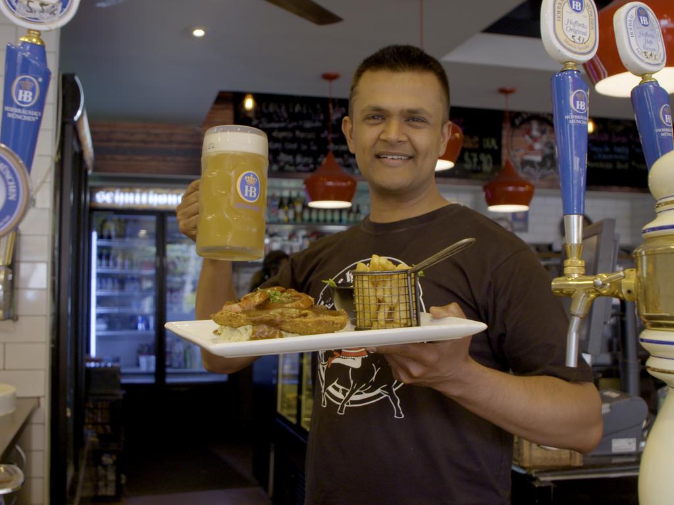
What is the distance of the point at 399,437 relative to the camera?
1364 mm

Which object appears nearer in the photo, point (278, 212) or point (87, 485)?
point (87, 485)

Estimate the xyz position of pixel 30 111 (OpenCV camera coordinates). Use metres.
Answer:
(-0.55, -0.25, 1.16)

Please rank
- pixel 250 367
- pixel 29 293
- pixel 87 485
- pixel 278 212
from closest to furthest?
pixel 29 293 → pixel 87 485 → pixel 250 367 → pixel 278 212

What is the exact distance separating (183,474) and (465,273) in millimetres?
4535

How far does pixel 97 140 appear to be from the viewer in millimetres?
6613

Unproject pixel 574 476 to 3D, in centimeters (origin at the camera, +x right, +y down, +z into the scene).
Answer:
(89, 84, 241)

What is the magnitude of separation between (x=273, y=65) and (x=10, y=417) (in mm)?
3490

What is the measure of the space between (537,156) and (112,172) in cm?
457

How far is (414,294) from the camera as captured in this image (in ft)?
3.58

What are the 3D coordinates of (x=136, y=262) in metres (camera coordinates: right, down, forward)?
(-2.33, 0.11, 7.47)

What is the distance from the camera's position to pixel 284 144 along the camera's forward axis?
6.53 metres

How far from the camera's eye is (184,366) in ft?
24.6

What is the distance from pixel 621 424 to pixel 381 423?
1577 mm

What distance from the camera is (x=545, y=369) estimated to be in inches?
48.9

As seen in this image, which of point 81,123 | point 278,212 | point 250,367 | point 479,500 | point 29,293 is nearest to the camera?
point 479,500

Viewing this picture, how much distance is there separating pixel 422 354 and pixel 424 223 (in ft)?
2.09

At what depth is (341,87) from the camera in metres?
5.89

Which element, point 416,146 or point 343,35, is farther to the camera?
point 343,35

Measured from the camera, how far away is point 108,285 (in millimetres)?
7395

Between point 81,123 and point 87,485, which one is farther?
point 87,485

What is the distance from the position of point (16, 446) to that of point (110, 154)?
14.9 ft

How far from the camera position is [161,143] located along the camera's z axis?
6.69m
